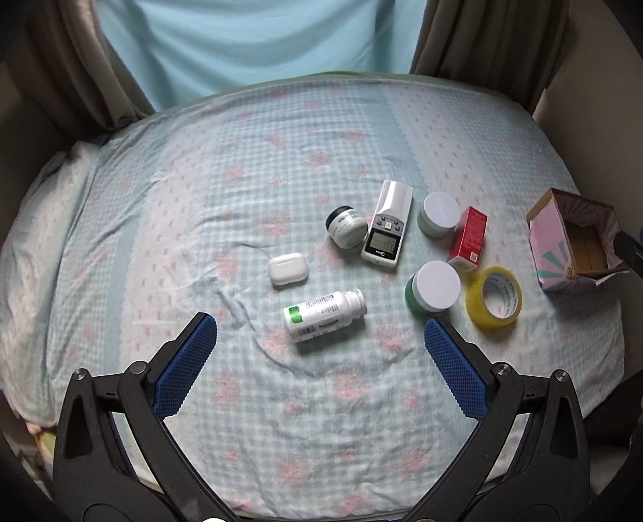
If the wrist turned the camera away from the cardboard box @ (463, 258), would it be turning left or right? left
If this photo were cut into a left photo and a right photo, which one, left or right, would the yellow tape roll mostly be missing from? left
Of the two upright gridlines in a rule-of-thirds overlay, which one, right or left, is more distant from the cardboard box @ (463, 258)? left
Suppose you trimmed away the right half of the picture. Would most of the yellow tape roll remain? no
